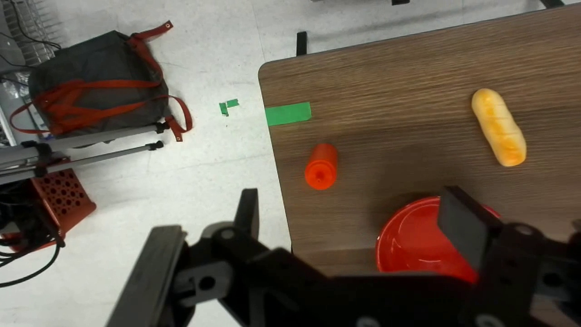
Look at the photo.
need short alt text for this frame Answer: Robot gripper above a wooden table with a few objects
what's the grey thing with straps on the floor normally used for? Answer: carrying belongings
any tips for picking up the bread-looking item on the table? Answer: Grip it gently across its narrow side so it doesn't get squashed.
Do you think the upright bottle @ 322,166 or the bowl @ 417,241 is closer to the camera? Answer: the upright bottle
